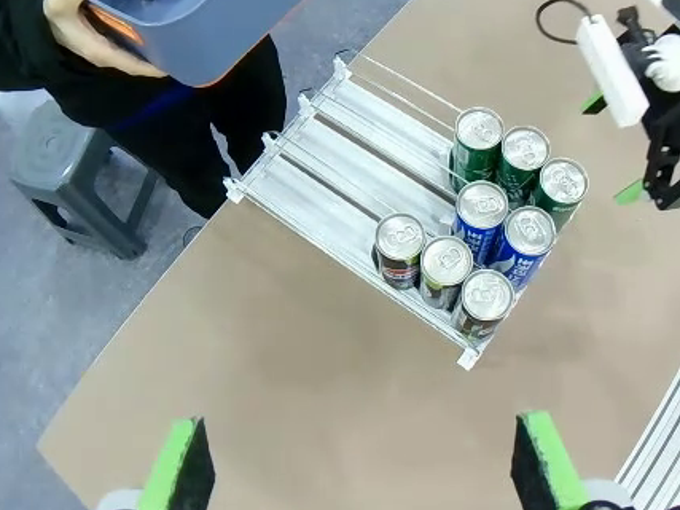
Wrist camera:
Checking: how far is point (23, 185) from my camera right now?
1.387 m
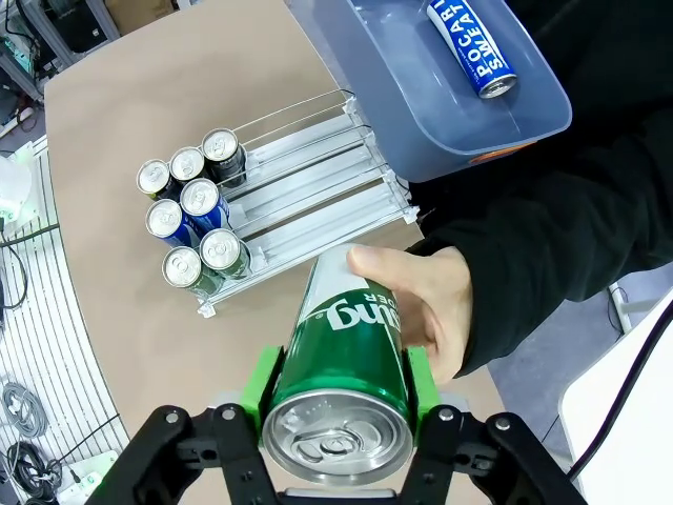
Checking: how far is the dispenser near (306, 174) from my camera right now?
0.623 m
